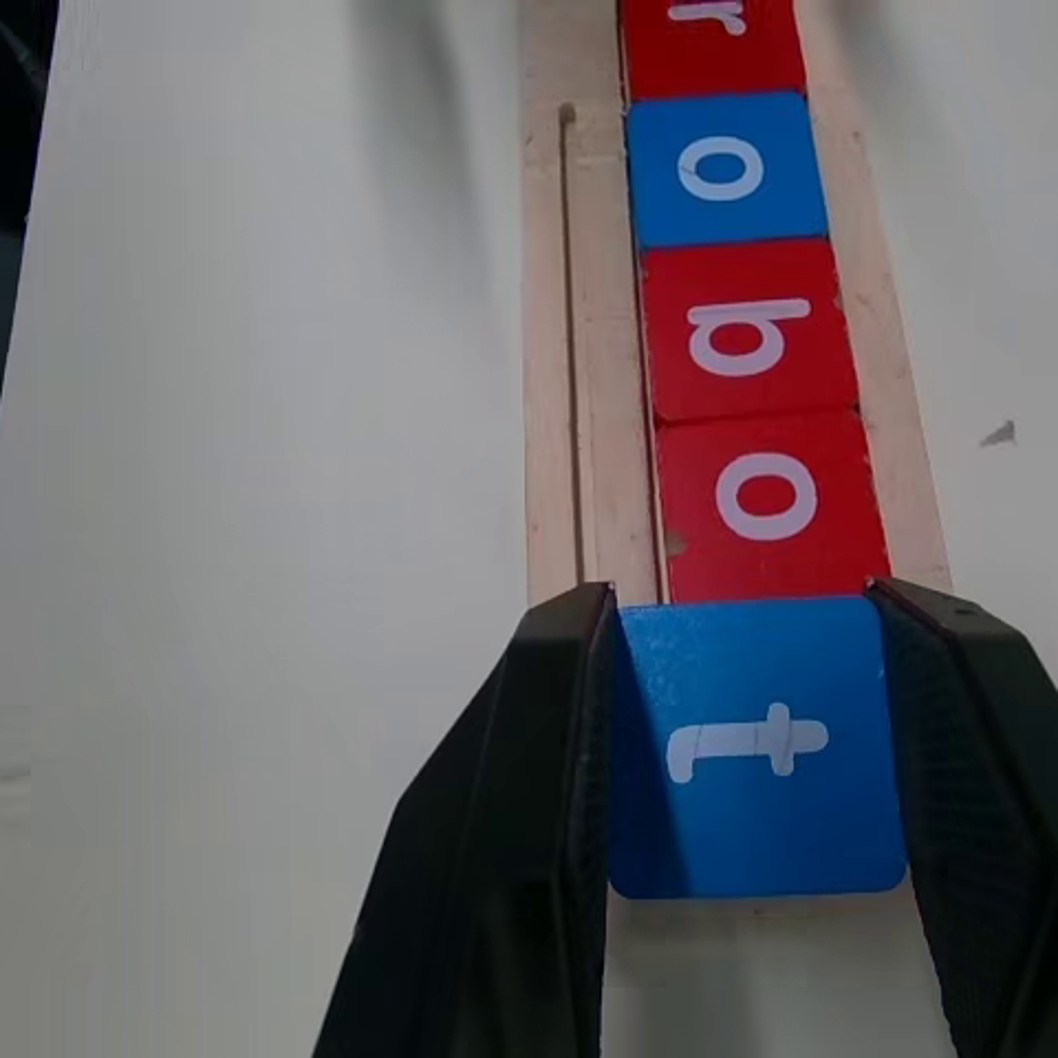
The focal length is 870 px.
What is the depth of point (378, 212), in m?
0.169
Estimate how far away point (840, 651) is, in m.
0.094
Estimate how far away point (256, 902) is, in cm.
13.2
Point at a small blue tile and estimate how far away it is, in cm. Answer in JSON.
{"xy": [785, 208], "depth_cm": 13.3}
